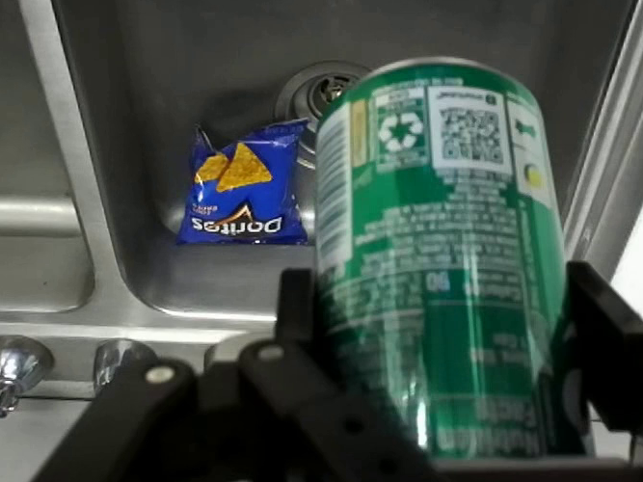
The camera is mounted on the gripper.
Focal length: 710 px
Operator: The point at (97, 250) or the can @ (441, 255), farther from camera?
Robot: the point at (97, 250)
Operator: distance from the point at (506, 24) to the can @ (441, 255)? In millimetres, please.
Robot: around 456 mm
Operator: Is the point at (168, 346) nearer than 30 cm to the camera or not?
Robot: nope
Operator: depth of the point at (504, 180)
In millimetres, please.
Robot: around 146 mm
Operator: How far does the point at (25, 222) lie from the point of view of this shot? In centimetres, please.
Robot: around 65.5 cm
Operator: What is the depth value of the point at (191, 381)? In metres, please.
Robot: around 0.115 m
